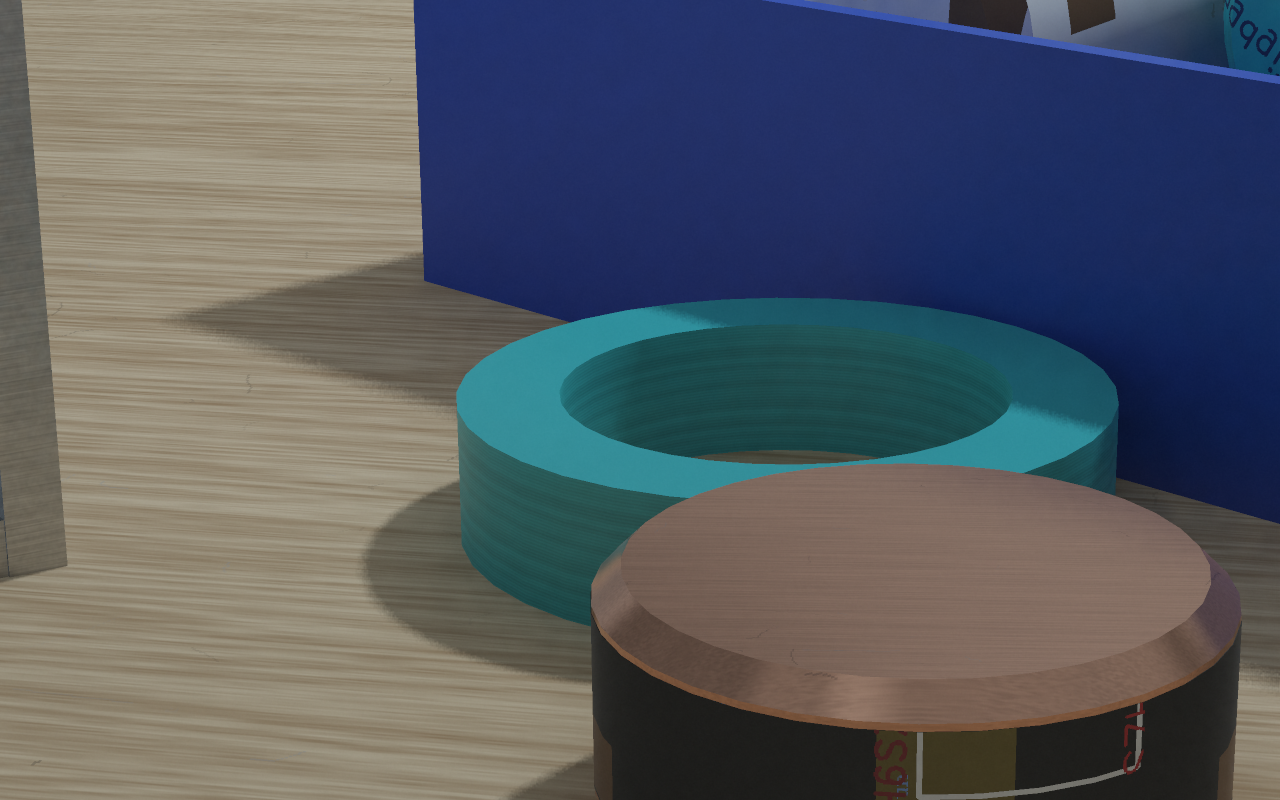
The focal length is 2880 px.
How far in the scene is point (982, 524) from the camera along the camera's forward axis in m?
0.391

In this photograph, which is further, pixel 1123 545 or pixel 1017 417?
pixel 1017 417

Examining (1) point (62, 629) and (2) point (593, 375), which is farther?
(2) point (593, 375)

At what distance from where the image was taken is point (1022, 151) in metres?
0.509

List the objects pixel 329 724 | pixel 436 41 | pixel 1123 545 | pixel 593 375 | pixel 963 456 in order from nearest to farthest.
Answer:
pixel 1123 545
pixel 329 724
pixel 963 456
pixel 593 375
pixel 436 41

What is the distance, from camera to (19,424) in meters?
0.466

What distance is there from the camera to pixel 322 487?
512 millimetres

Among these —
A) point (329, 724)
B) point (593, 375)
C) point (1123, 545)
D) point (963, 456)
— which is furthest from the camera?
point (593, 375)

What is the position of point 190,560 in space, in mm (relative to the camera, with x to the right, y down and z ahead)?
(-75, 27, 479)

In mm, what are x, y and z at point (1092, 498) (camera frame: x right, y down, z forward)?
(63, 14, 400)

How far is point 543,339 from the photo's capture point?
1.684ft

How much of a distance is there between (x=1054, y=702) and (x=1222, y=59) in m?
0.312

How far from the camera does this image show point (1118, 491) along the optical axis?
0.504 meters

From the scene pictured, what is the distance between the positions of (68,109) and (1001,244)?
0.378 meters

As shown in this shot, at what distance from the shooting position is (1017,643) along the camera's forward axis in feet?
1.153

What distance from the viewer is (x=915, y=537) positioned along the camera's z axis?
386 mm

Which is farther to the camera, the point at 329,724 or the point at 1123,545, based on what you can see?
the point at 329,724

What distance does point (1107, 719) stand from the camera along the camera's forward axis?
0.344 metres

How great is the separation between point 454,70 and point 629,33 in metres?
0.056

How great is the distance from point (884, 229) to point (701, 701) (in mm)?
203

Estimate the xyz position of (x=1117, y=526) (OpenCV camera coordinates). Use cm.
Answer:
(6.5, 1.7, 38.9)

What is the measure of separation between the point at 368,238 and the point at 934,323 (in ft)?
0.644

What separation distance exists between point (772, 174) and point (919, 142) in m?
0.039
